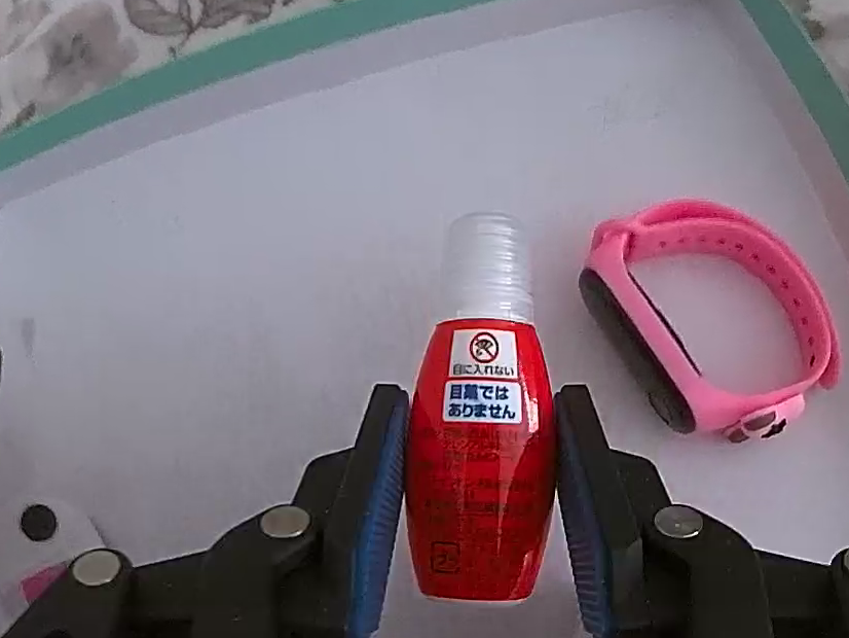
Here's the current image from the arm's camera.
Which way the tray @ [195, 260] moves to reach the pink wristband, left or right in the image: right.
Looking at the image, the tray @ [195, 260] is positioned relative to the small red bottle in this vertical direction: up.
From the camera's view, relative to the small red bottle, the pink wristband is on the right.
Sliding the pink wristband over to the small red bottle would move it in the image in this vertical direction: down.
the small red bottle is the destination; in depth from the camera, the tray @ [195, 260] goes closer
